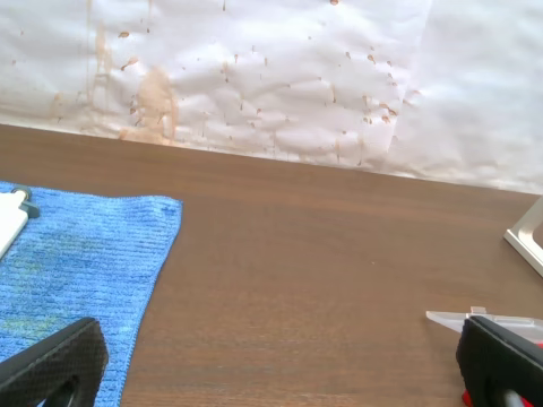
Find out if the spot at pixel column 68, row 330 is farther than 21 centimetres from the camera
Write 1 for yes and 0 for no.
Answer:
0
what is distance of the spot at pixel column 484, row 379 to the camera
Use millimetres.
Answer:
79 millimetres
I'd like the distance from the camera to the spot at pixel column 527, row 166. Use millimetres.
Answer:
672 millimetres
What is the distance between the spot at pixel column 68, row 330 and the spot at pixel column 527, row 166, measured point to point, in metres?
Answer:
0.791 metres
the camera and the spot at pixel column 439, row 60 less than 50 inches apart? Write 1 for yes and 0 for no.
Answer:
1
